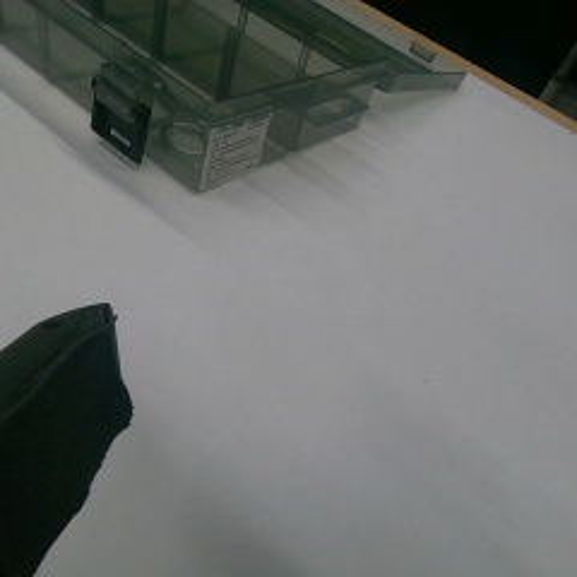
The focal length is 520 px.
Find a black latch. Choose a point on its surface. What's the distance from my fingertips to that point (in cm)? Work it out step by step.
Where the fingertips would meet: pixel (357, 318), depth ≈ 11.2 cm
Black latch: pixel (121, 111), depth ≈ 19.9 cm
Forward = object depth - fingertip depth = 19.9 - 11.2 = 8.7 cm
Right of the fingertips ≈ -8.3 cm
Down from the fingertips ≈ -7.4 cm
Straight-line distance = √(forward² + right² + down²) = √(8.7² + (-8.3)² + (-7.4)²) = 14.1 cm
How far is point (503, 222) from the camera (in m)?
0.28
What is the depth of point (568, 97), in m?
1.55
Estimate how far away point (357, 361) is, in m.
0.18
